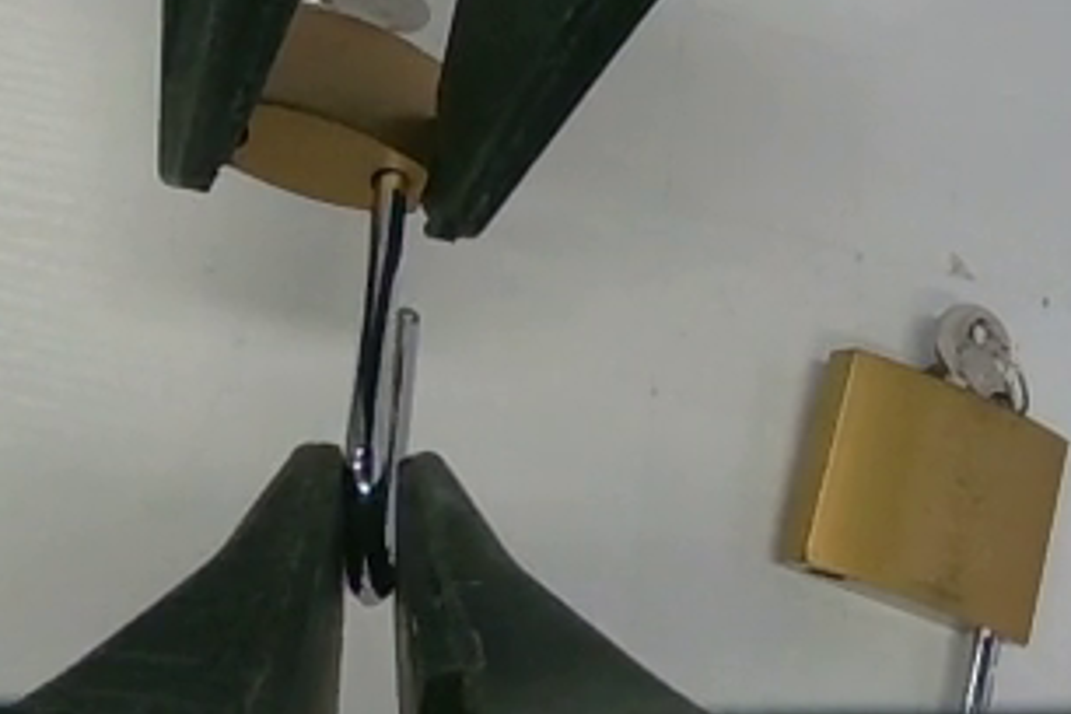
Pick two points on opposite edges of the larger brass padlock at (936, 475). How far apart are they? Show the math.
Actual size ≈ 4.5 cm
Edge pixels: (896, 599), (965, 390)
Size in the image = √((965 − 896)² + (599 − 390)²) = 220 px
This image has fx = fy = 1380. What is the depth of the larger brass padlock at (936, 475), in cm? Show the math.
Distance = focal length × actual size / size in the image = 1380 × 4.5 / 220 = 28.2 cm
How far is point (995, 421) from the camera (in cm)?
27.8
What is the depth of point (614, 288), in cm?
27.9
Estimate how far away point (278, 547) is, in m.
0.11
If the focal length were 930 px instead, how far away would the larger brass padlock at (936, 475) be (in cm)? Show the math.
Distance = focal length × actual size / size in the image = 930 × 4.5 / 220 = 19.0 cm
